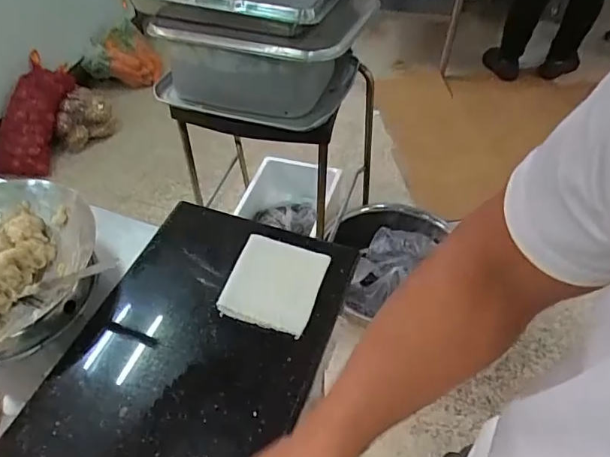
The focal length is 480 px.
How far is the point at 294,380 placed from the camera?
58.6cm

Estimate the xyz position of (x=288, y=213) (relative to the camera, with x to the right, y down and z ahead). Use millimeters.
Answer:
(-63, -57, 1811)

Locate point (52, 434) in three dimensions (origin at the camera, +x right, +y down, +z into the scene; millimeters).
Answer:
(-293, 239, 538)

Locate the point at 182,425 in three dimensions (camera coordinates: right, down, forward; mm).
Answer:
(-140, 227, 547)

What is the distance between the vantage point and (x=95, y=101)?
2.304 m

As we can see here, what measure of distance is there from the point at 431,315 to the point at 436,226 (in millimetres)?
1379

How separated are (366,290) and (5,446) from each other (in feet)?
3.526

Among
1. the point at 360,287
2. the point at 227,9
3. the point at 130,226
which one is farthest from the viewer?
the point at 360,287

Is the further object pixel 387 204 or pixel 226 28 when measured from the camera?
pixel 387 204

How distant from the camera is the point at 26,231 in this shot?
0.710 m

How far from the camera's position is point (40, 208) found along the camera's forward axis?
73.5 centimetres

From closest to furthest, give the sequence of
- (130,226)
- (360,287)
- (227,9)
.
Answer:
(130,226) < (227,9) < (360,287)

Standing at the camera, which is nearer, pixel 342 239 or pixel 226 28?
pixel 226 28

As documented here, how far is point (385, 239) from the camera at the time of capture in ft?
5.363

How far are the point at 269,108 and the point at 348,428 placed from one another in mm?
910

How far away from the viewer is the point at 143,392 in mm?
573

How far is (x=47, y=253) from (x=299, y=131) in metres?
0.583

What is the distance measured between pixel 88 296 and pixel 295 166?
1.231 m

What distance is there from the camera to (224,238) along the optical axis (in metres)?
0.740

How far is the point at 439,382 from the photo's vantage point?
0.411 metres

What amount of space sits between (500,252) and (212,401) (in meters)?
0.370

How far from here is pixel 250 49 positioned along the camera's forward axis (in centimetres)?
93.4
